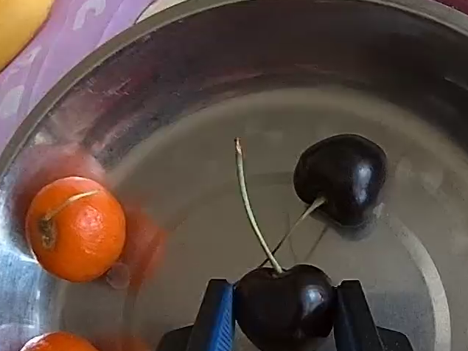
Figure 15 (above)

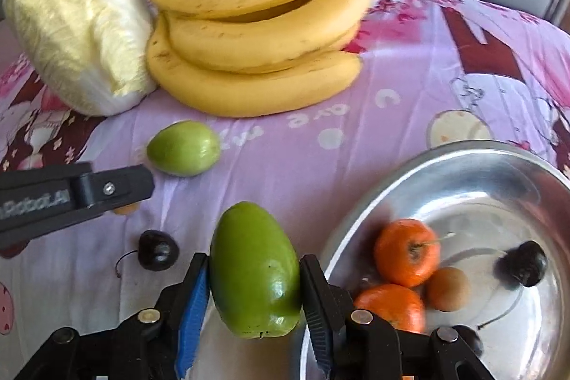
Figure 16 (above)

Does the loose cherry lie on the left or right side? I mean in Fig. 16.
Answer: left
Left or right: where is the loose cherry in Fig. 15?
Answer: right
